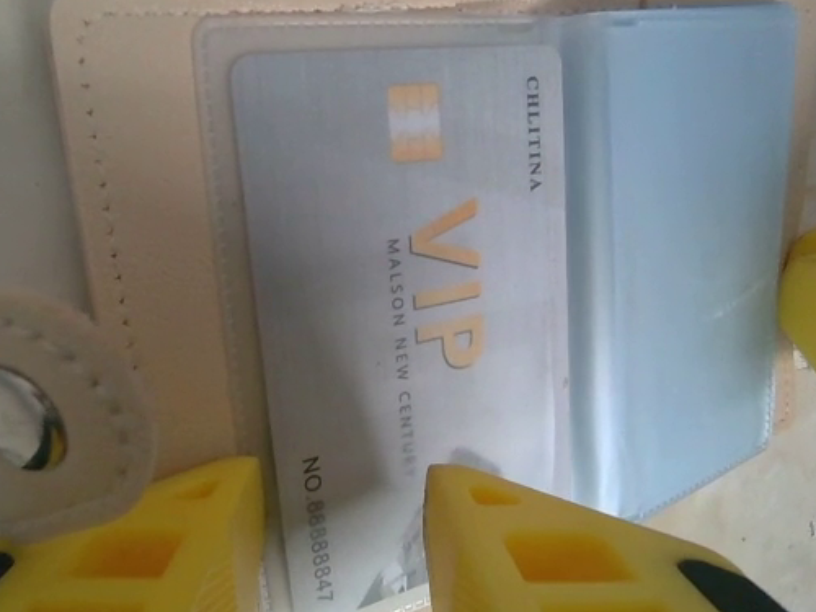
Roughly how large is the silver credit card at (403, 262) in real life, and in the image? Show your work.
Physical size ≈ 8.5 cm
Edges: (395, 49), (417, 582)
Size in pixels = √((417 - 395)² + (582 - 49)²) = 533 px
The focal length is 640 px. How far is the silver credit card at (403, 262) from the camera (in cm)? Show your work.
Distance = focal length · physical size / size in pixels = 640 · 8.5 / 533 = 10.2 cm
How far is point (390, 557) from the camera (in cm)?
10.2
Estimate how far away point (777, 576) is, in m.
0.173
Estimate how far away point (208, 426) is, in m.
0.090
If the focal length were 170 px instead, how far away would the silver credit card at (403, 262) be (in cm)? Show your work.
Distance = focal length · physical size / size in pixels = 170 · 8.5 / 533 = 2.7 cm
